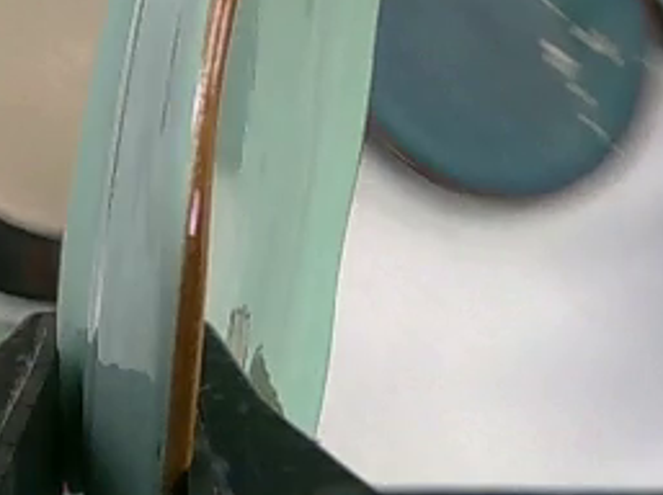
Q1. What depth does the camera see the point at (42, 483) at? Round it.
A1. 0.10 meters.

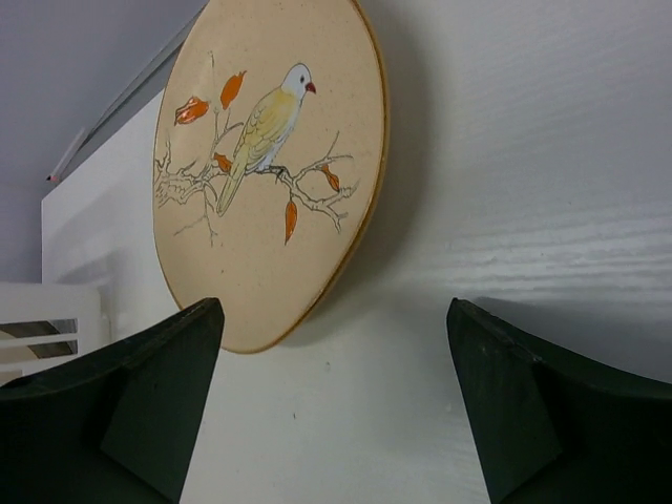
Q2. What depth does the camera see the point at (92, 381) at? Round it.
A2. 0.07 meters.

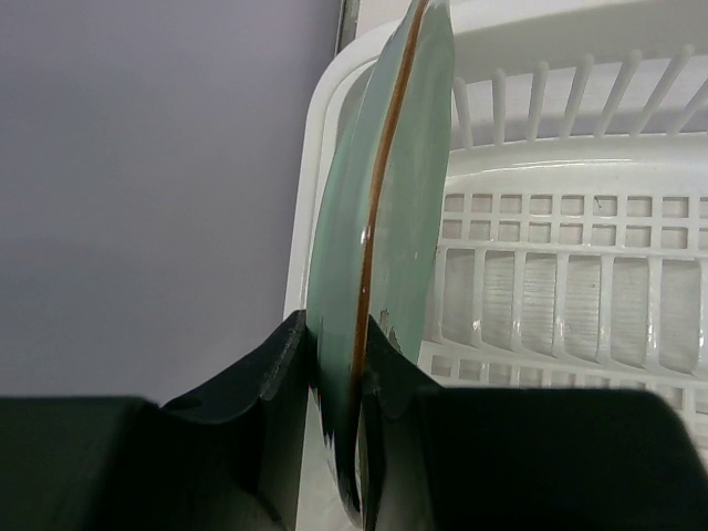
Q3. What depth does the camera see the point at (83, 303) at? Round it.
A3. 0.20 meters.

